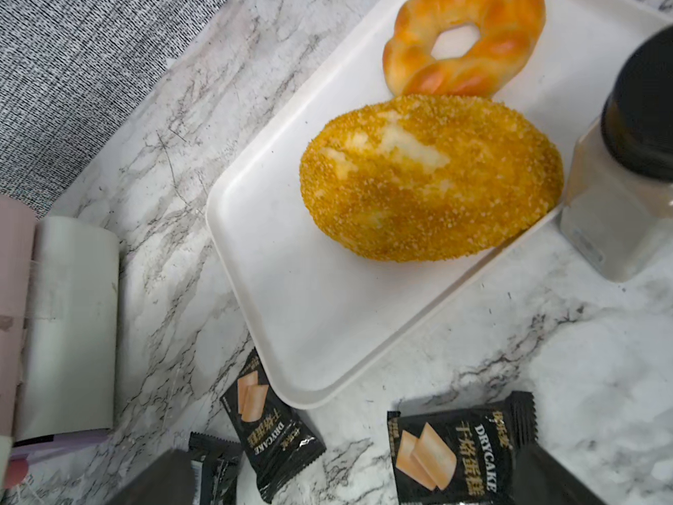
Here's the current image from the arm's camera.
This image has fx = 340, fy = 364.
Between the orange bread loaf near (427, 176) and the black-lidded jar near (670, 140), which has the larger pixel column number, counting from the image's left edge: the black-lidded jar near (670, 140) or the orange bread loaf near (427, 176)? -> The black-lidded jar
To make space for a caption beside the orange bread loaf near (427, 176), away from the black-lidded jar near (670, 140), should the image be padded on the left or right edge? -> Left
